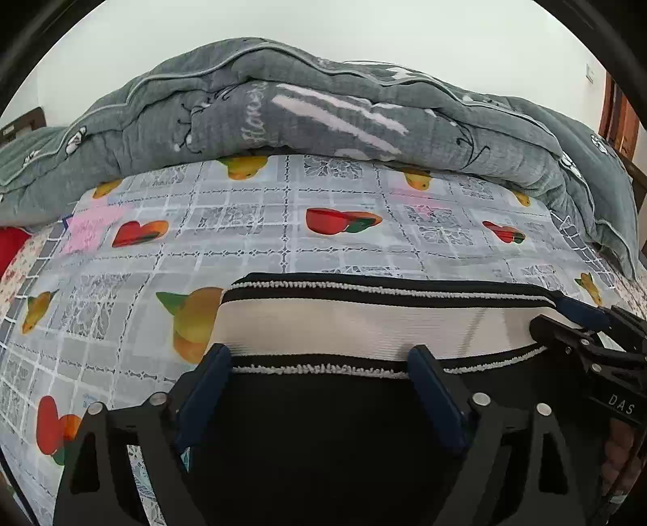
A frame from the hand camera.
<question>How far back from the lens is pixel (x=407, y=94)? Answer in centimeters. Round it. Just the number.</question>
<answer>26</answer>
<question>What is the depth value of pixel (x=256, y=190)? Answer in centimeters. Round it. Just the number.</question>
<answer>28</answer>
<question>How far is pixel (x=355, y=397) from where the picture was taken? Answer in centimeters. Round it. Just the number.</question>
<answer>10</answer>
<question>Between pixel (x=355, y=397) and pixel (x=514, y=238), what's the distance? Answer in centimeters. Round it. Just the number.</question>
<answer>33</answer>
<question>Find the depth of pixel (x=186, y=433). Answer in centimeters. Round it. Just the number.</question>
<answer>6</answer>
<question>quick check: pixel (x=514, y=238) or pixel (x=331, y=327) closer to cam?</question>
<answer>pixel (x=331, y=327)</answer>
<question>Is pixel (x=310, y=145) in excess of 70cm from the lens?</question>
<answer>No.</answer>
